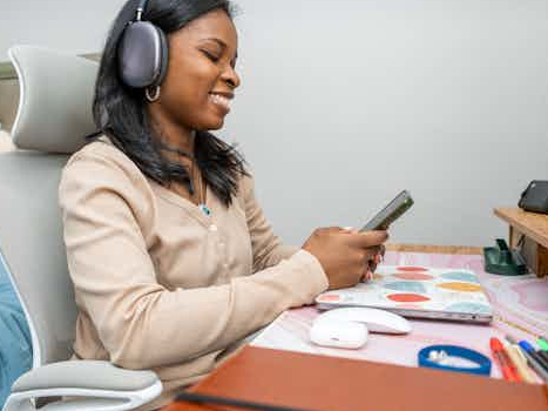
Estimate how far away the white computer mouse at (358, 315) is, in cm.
60.5
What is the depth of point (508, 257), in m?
0.942
